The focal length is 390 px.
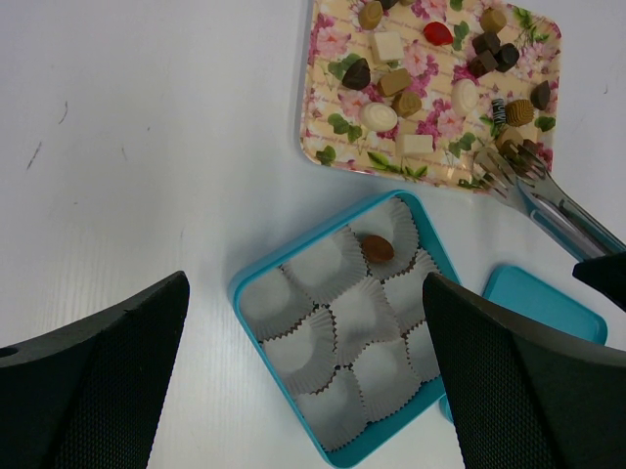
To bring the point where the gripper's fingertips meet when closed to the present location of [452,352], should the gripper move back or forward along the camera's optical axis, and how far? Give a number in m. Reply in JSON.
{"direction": "back", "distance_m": 0.027}

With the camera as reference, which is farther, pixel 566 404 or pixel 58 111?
pixel 58 111

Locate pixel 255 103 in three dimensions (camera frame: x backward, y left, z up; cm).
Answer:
(-34.8, 5.3, 12.1)

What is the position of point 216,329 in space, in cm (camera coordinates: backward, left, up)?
(-33.7, 8.6, -8.2)

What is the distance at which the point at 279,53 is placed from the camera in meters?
0.354

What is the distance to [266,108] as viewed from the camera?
35.1cm

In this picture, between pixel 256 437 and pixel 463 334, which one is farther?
pixel 256 437

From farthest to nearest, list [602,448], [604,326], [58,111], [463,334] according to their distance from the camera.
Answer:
1. [604,326]
2. [58,111]
3. [463,334]
4. [602,448]

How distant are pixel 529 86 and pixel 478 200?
151mm

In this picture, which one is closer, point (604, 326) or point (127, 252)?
point (127, 252)

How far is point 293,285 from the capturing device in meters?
0.351

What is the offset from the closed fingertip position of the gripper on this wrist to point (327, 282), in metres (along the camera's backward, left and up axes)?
(-0.209, -0.016, -0.025)

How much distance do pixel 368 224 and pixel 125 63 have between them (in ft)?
0.833

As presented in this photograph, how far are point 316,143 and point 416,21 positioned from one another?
17.2 cm

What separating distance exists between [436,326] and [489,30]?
0.407 metres

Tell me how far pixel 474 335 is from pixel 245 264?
0.262 m

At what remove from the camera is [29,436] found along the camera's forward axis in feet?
0.216

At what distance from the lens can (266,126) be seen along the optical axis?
35.0 cm

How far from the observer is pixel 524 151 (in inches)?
15.04

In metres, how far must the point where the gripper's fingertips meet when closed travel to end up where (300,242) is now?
0.176

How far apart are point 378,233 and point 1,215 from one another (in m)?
0.314

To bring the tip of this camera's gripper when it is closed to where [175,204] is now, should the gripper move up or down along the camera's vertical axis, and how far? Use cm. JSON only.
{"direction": "up", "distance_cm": 4.6}

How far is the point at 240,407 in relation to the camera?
344 mm

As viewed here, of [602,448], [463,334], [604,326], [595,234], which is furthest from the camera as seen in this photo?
[604,326]

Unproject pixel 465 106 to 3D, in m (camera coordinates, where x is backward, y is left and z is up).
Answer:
(-0.398, -0.158, 0.136)

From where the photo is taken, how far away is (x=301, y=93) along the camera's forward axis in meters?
0.360

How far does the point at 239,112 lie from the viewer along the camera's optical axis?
343 millimetres
